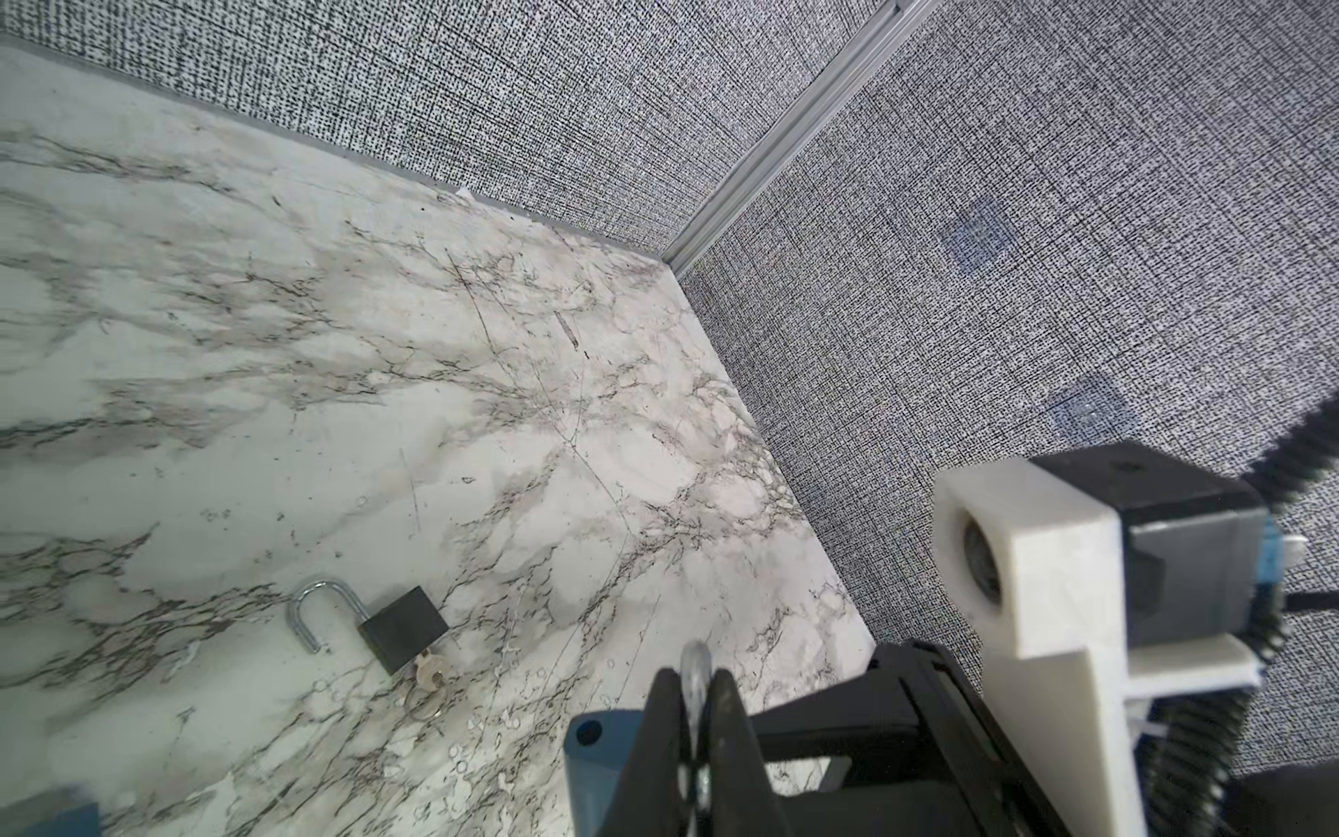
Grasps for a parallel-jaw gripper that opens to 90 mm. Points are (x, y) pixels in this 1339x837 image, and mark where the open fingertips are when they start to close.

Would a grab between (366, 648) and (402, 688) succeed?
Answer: No

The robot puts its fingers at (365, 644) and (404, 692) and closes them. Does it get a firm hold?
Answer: No

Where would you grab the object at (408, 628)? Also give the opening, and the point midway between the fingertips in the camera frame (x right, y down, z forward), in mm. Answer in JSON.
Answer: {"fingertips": [[361, 687], [455, 611]], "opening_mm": 54, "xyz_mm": [-146, 106, 246]}

